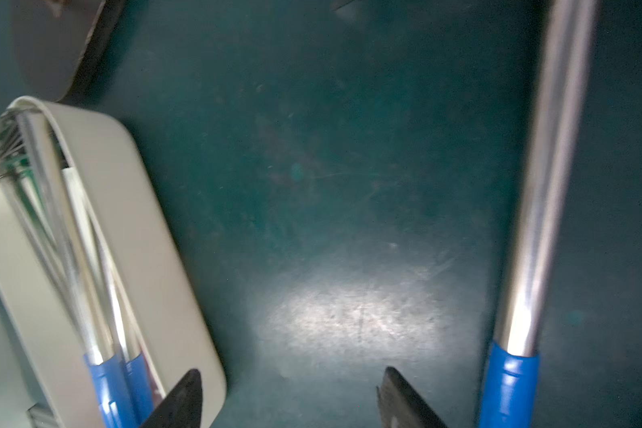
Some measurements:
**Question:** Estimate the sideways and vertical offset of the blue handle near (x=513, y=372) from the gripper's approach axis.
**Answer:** Right by 144 millimeters, then down by 64 millimeters

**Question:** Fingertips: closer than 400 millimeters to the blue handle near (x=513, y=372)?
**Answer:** Yes

